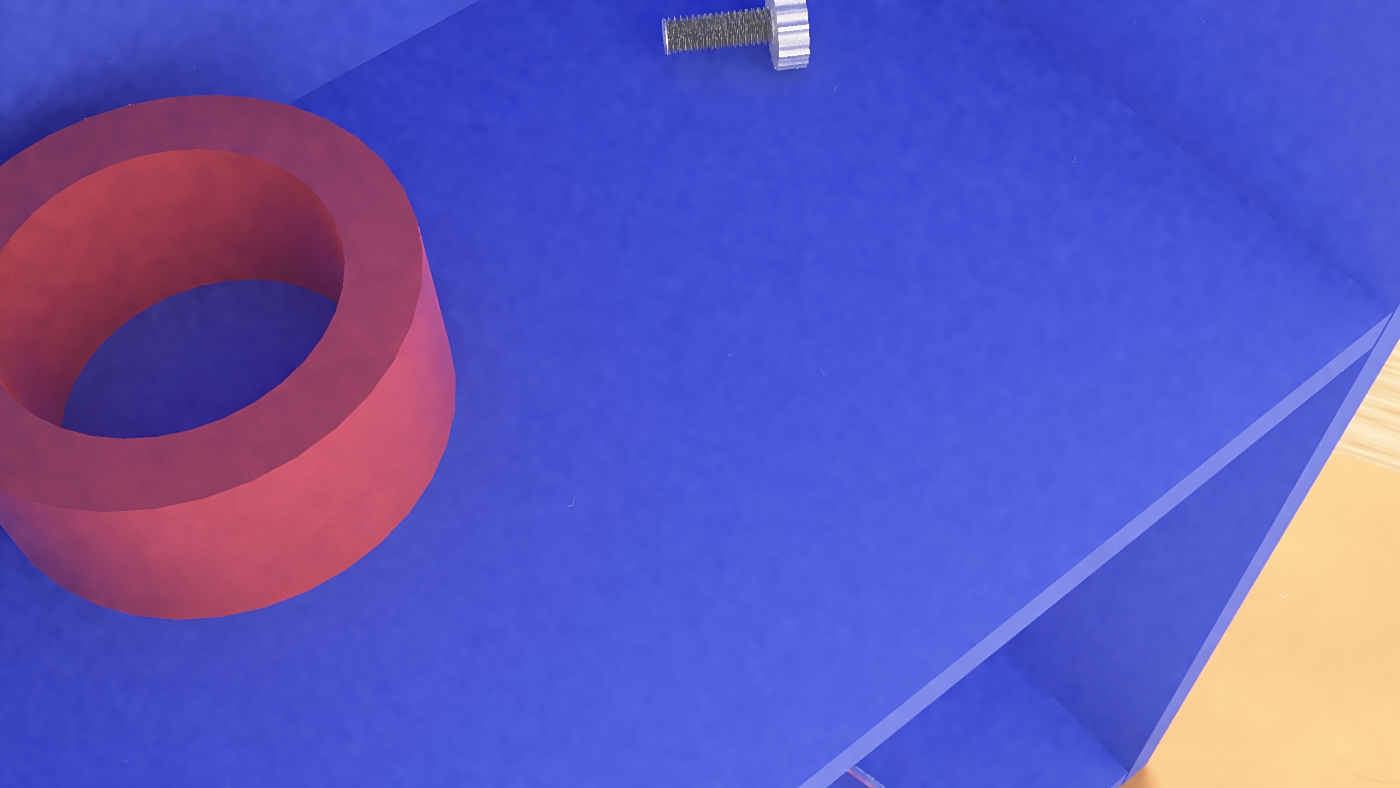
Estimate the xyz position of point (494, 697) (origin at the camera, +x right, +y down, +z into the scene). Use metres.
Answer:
(-0.043, 0.064, 0.340)

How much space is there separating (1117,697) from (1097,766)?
4.6 cm

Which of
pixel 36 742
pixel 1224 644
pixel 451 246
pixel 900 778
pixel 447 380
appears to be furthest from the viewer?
pixel 1224 644

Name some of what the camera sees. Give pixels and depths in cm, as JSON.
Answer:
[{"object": "bolt", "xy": [747, 29], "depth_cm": 42.6}]

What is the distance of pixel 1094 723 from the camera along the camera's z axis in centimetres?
65.4

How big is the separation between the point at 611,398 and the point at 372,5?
5.24 inches

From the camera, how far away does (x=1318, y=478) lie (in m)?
0.74

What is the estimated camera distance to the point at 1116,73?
424 mm

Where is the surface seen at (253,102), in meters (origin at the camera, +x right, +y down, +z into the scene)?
(-0.102, -0.066, 0.369)

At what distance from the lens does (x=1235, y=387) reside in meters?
0.38

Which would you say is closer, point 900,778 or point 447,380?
point 447,380

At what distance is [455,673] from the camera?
0.34 m

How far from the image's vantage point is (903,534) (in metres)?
0.36

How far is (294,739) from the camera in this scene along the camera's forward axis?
33.5cm

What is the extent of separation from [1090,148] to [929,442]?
101mm

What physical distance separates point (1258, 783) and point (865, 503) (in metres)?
0.38

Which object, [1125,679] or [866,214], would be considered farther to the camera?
[1125,679]

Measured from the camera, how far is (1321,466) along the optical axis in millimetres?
466
